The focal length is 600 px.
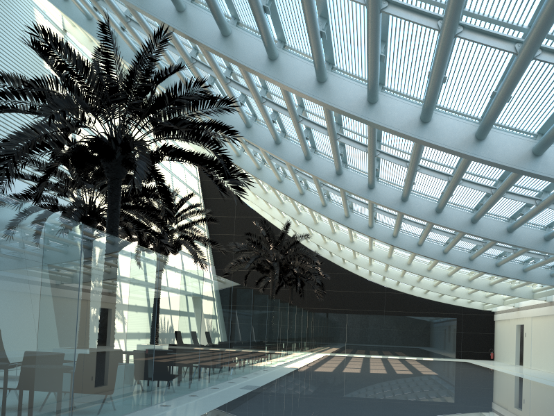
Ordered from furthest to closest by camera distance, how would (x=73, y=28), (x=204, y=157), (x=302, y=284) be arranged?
(x=302, y=284) > (x=73, y=28) > (x=204, y=157)

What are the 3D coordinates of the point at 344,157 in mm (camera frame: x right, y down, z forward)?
(1788, -1314, 16319)

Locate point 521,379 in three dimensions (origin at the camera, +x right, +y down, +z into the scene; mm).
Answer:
(9054, 6277, 21357)

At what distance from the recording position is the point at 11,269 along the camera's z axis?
20.7 ft

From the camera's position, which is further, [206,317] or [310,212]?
[310,212]

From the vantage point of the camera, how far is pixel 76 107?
10139mm

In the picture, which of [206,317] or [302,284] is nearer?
[206,317]

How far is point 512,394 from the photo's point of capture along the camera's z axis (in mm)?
15403

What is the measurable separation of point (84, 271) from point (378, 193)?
33.0 feet

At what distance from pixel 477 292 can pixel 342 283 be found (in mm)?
10309

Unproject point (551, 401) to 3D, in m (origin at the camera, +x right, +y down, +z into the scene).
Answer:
(6.61, 4.61, 13.79)

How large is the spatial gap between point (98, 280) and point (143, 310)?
1.74m

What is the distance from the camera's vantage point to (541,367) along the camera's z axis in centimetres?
2748

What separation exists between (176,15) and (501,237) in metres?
9.66

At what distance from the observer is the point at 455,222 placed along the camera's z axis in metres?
15.9

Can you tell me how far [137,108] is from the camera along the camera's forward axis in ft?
34.4

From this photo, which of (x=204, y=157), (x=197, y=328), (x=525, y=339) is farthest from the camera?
(x=525, y=339)

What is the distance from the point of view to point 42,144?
447 inches

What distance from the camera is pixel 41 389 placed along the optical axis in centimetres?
678

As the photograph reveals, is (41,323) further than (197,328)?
No

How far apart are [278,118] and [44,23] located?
12.6 metres

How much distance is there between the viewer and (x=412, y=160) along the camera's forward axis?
12621mm

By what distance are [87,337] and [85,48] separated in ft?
73.1
